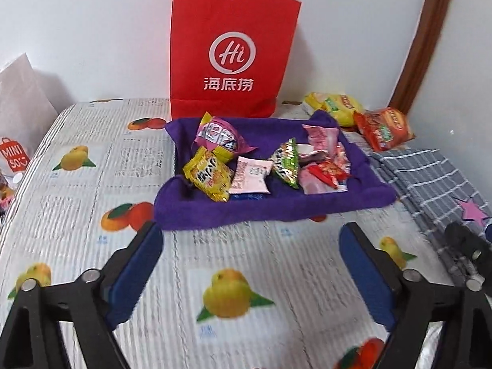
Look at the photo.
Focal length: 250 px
A gripper closing on the yellow chip bag at (209, 175) needs an opening of about 0.07 meters.
Comparing the yellow chip bag at (209, 175) with the orange-red chip bag at (385, 128), the nearer to the camera is the yellow chip bag.
distance from the orange-red chip bag at (385, 128) to the purple cloth tray at (183, 207) is roughly 0.49 meters
